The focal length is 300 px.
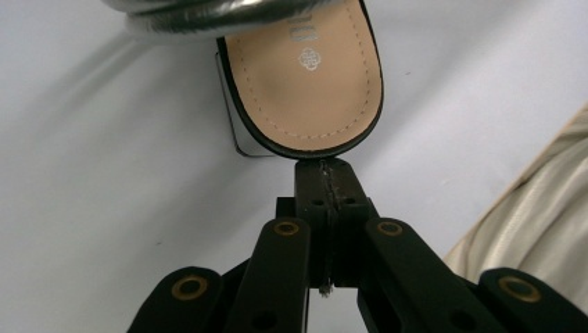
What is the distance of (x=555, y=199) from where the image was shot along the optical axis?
9.70 inches

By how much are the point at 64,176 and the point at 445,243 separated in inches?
7.61

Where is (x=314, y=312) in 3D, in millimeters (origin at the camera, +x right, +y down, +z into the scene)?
(10, 74, 153)

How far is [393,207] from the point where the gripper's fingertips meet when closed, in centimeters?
6.8

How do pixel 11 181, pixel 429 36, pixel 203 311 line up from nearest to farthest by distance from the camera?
pixel 203 311
pixel 11 181
pixel 429 36

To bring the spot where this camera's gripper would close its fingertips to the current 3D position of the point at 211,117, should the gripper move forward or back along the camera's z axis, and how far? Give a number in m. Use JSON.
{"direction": "forward", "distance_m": 0.033}

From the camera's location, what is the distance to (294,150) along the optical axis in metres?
0.098

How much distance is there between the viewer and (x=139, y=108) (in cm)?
13.9

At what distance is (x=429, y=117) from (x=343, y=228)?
11.3 cm

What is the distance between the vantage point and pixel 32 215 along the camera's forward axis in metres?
0.131

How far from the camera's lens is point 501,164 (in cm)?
17.1

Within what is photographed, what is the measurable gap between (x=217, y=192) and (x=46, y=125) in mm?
80

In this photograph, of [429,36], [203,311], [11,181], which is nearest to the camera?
[203,311]

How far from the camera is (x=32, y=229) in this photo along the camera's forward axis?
0.431ft

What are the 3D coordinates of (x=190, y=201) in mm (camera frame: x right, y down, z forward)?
(-49, 17, 143)

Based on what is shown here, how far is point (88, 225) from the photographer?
13.5 cm

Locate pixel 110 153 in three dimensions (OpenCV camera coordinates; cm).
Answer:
(-8.4, -0.6, 13.7)

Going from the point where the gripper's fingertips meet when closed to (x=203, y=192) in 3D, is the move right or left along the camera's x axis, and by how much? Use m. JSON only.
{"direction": "left", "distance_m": 0.053}

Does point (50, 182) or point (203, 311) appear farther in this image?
point (50, 182)

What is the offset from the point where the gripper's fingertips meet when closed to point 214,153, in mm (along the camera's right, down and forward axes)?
(-48, -8, 33)

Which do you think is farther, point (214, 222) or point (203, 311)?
point (214, 222)

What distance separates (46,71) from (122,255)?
0.089 meters

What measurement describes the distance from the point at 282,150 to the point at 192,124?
0.065 metres

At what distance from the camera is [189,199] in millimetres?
143

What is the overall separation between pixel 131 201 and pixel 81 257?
0.107 feet

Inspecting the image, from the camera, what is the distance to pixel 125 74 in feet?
0.451

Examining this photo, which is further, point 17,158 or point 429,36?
point 429,36
